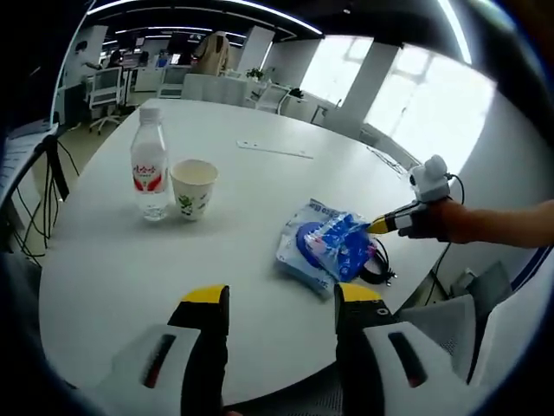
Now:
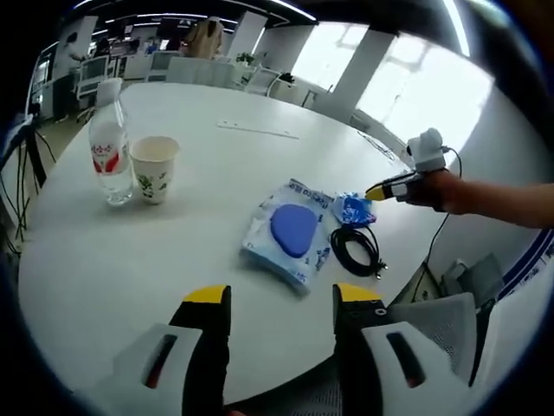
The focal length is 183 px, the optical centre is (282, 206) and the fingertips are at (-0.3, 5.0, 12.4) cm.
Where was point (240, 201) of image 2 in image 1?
[269, 219]
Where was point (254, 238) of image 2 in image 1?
[284, 252]
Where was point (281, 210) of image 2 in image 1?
[305, 227]
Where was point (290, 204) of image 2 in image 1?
[312, 221]
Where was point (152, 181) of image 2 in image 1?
[193, 201]
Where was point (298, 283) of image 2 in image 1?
[322, 289]
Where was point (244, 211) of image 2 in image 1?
[274, 228]
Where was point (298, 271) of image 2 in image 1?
[322, 279]
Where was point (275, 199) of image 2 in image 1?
[299, 218]
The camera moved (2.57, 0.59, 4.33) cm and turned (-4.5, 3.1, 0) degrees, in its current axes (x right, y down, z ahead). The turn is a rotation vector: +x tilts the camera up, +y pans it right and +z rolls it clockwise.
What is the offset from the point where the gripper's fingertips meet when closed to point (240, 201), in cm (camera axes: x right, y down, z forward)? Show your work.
Match in image 1: (269, 219)
Lens distortion: small
Without the rotation = (269, 219) rotated by (4.5, -3.1, 0) degrees = (259, 205)
Shift in x = 259 - 240 = 19 px
Pixels from centre = 259 - 282 = -23 px
Depth = (focal length × move right - pixels from centre × move ahead) / shift = (183 × 2.57 - (-23) × 4.33) / 19 = (470.31 - (-99.59)) / 19 = 569.9 / 19 = 30.0 cm
Right of the camera ≈ -7.1 cm
Down from the camera ≈ -0.9 cm
From the fingertips = (right, down, depth) - fingertips = (-7.1, -0.9, 30.0) - (-0.3, 5.0, 12.4) = (-6.8, -5.9, 17.6) cm
Between the fingers? no
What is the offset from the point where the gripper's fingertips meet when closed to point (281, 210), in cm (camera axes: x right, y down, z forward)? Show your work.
Match in image 1: (305, 227)
Lens distortion: small
Without the rotation = (305, 227) rotated by (4.5, -3.1, 0) degrees = (295, 212)
Shift in x = 295 - 281 = 14 px
Pixels from centre = 295 - 282 = 13 px
Depth = (focal length × move right - pixels from centre × move ahead) / shift = (183 × 2.57 - 13 × 4.33) / 14 = (470.31 - 56.29) / 14 = 414.02 / 14 = 29.6 cm
Right of the camera ≈ -0.2 cm
Down from the camera ≈ 0.5 cm
From the fingertips = (right, down, depth) - fingertips = (-0.2, 0.5, 29.6) - (-0.3, 5.0, 12.4) = (0.1, -4.5, 17.2) cm
Between the fingers? no
